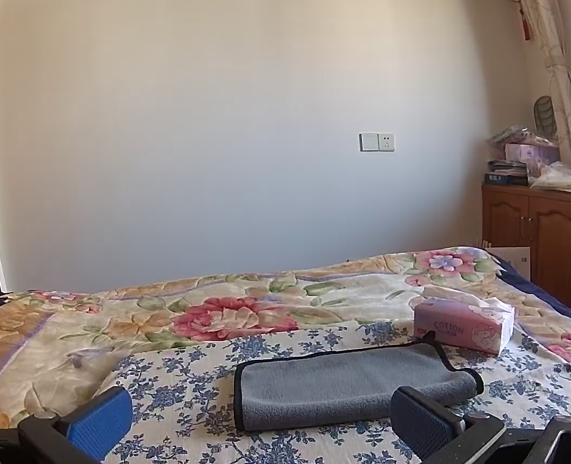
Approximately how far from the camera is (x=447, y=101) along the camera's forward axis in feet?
6.186

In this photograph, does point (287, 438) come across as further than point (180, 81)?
No

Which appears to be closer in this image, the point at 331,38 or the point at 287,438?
the point at 287,438

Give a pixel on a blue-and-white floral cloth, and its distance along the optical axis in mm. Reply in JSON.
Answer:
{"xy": [206, 458], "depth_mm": 351}

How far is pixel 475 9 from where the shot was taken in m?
1.825

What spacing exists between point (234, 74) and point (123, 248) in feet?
3.162

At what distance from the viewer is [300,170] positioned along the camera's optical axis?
1849 millimetres

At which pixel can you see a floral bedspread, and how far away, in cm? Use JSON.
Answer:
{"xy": [44, 334], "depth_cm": 71.9}

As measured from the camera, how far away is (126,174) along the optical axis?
1.751 metres

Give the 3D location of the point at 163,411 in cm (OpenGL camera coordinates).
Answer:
(-15.2, -22.0, -44.6)

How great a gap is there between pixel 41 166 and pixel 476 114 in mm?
2202

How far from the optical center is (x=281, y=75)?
5.843ft

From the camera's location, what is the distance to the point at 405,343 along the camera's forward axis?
59.3 cm

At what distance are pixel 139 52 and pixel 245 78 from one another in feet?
1.701

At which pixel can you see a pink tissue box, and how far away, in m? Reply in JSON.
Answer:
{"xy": [465, 325], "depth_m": 0.568}

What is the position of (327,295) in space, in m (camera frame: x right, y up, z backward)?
(0.103, -0.153, -0.964)

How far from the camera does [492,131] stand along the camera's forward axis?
6.327 feet

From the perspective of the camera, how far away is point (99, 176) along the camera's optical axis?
1735 millimetres

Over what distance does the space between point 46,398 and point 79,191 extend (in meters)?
1.442

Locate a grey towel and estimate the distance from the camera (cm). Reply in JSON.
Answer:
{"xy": [341, 388], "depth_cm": 47.2}

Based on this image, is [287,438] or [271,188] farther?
[271,188]
